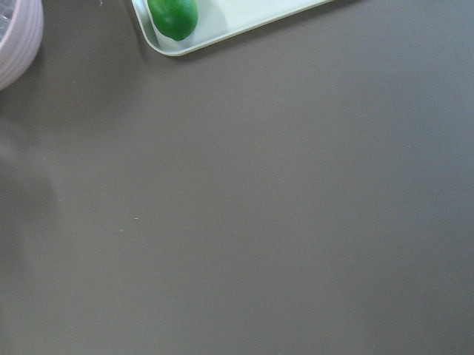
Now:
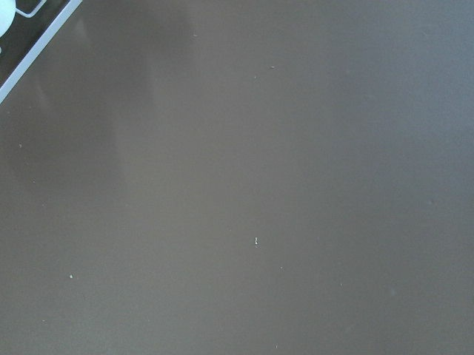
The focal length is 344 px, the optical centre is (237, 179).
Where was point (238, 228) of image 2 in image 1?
out of view
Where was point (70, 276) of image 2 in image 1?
out of view
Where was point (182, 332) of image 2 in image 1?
out of view
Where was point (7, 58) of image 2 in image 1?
out of view
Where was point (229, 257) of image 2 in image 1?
out of view
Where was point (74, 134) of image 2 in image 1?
out of view
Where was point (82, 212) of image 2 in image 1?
out of view
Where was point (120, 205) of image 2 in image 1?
out of view
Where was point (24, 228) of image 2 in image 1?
out of view
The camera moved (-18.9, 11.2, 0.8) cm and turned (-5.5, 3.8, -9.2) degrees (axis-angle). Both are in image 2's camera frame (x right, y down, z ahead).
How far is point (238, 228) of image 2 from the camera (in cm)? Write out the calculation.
Same point in image 1: out of view, so can't triangulate
Depth by eye ≈ 37.9 cm
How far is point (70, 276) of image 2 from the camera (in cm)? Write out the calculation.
Same point in image 1: out of view, so can't triangulate
Depth by eye ≈ 37.7 cm
